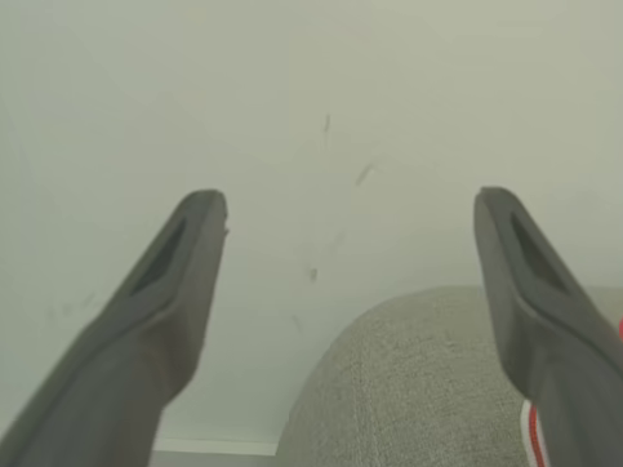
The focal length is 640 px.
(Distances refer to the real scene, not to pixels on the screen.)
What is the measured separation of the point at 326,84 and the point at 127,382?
39.8cm

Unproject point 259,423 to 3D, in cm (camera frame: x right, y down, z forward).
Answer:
(-4.6, 17.2, 58.5)

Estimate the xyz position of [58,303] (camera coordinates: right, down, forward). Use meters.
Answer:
(-0.205, 0.057, 0.532)

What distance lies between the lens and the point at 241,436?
59.0cm

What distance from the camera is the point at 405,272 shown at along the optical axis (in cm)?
52.1

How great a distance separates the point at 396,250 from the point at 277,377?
158 mm

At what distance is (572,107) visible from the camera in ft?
1.51

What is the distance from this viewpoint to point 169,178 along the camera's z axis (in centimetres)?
48.7

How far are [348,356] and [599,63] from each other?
0.979 feet

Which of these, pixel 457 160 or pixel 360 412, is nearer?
pixel 360 412

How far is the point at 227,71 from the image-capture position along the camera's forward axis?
17.81 inches

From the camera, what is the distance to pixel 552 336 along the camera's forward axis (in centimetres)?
8.0

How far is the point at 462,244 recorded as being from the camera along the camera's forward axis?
20.05 inches

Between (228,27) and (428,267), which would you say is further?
(428,267)

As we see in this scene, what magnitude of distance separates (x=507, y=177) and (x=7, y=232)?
39.3 cm

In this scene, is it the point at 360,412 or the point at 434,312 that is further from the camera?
the point at 434,312

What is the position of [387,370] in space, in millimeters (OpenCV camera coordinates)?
(37, 66, 303)

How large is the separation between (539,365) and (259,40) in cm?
40.0

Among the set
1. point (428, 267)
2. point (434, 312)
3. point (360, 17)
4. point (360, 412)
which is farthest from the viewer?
point (428, 267)

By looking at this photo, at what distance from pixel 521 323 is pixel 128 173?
0.44 meters

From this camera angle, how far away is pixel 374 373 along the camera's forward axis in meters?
0.30

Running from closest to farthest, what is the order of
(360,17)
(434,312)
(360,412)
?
(360,412), (434,312), (360,17)

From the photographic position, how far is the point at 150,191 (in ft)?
1.61
